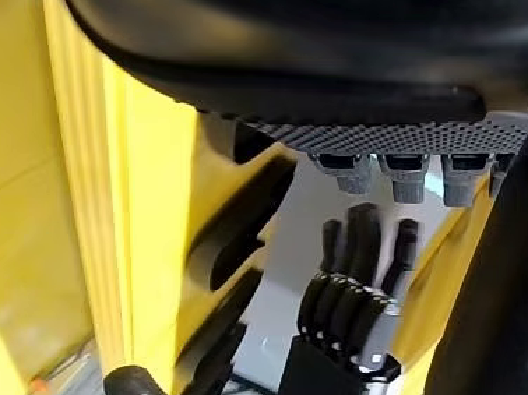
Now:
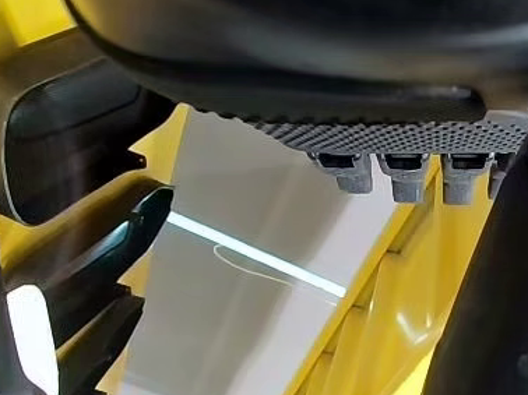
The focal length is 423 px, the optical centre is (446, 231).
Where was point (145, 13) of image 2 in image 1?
on the gripper
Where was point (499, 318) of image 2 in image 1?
on the gripper
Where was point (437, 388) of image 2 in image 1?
on the gripper
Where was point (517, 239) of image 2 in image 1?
on the gripper
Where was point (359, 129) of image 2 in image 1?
on the gripper
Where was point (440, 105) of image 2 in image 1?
on the gripper
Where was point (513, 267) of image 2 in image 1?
on the gripper
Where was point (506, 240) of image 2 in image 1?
on the gripper
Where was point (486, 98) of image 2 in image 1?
on the gripper
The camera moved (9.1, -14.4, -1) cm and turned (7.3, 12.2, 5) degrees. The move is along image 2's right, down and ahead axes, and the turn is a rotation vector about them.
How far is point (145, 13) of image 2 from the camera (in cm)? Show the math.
Match in image 1: it moves with the camera, so can't triangulate
Depth by eye: about 4.8 cm
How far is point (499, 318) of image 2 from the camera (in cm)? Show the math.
Match in image 1: it moves with the camera, so can't triangulate
Depth by eye: about 6.7 cm
